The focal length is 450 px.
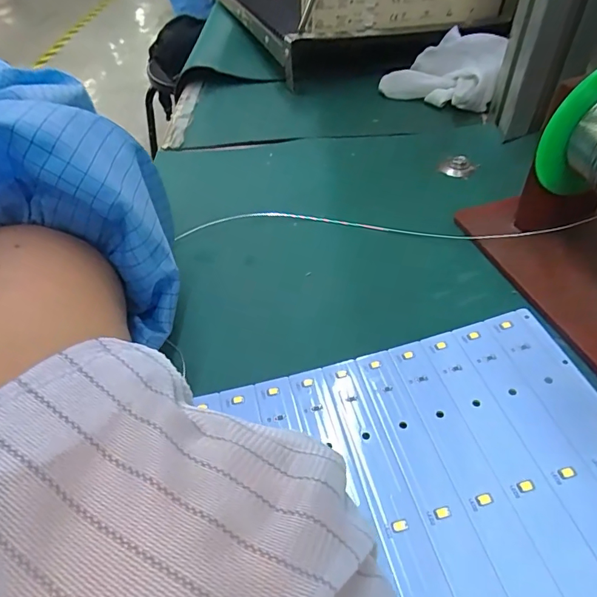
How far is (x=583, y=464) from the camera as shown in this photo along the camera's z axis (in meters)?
0.155

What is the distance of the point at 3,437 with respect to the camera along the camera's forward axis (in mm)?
84

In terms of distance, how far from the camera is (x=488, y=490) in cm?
15.5

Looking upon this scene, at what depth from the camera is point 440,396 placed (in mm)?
182

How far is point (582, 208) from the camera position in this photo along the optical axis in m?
0.238

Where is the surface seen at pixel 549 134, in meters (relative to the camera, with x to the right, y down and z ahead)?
(0.122, -0.080, 0.218)

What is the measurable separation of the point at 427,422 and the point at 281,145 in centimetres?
24.2

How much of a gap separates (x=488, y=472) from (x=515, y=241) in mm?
139

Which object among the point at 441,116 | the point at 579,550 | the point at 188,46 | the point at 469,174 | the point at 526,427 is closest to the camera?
the point at 579,550

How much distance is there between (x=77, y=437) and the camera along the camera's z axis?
91 millimetres

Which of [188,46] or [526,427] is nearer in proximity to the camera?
[526,427]

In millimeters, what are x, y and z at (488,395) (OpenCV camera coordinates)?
(76, 38, 179)

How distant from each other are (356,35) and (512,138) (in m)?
0.177

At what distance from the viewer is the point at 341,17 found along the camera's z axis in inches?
15.53

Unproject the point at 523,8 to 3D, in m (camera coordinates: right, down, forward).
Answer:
(0.158, -0.203, 0.316)

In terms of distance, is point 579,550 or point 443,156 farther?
point 443,156

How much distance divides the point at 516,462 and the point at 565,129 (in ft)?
0.522

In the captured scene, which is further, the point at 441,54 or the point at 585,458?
the point at 441,54

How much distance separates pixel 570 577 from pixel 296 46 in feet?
1.312

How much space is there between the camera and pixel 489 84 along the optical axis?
13.50 inches

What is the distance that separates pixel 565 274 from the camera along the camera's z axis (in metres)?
0.231

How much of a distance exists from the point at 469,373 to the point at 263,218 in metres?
0.160

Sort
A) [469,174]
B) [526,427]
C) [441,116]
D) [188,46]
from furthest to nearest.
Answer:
[188,46] > [441,116] > [469,174] > [526,427]
